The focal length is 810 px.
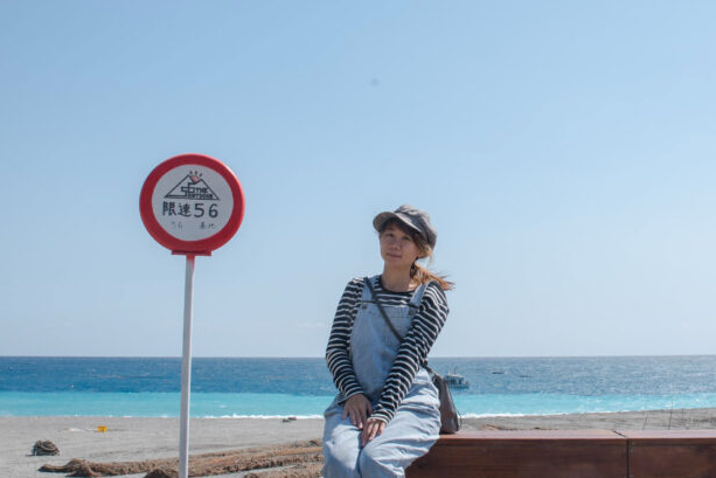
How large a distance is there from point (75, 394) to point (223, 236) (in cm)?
5894

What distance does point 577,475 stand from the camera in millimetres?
3455

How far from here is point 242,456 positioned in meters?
14.1

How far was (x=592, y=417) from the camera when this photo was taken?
84.4ft

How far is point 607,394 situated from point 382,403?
5942 cm

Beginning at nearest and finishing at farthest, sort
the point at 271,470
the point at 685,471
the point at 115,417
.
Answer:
the point at 685,471 → the point at 271,470 → the point at 115,417

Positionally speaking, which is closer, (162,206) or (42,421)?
(162,206)

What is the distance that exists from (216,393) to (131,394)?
5.92 meters

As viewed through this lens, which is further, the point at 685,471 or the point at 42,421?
the point at 42,421

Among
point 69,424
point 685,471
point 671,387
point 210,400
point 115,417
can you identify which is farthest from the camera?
point 671,387

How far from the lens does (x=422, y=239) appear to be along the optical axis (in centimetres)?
390

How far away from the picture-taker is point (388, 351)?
3734 millimetres

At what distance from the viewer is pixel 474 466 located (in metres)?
3.51

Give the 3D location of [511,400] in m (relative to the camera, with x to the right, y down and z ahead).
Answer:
(10.14, 10.69, 52.56)

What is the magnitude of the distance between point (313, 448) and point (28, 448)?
7032mm

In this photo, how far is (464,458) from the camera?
11.5 ft

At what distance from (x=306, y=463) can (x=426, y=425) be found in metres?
10.1

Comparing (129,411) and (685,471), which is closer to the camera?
(685,471)

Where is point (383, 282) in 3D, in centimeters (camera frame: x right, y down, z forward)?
(14, 21, 395)

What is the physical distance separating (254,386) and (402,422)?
232ft

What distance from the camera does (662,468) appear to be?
11.1ft

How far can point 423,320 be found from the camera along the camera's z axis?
12.2 ft

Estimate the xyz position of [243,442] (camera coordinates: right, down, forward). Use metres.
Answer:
(-2.69, 5.01, 20.75)
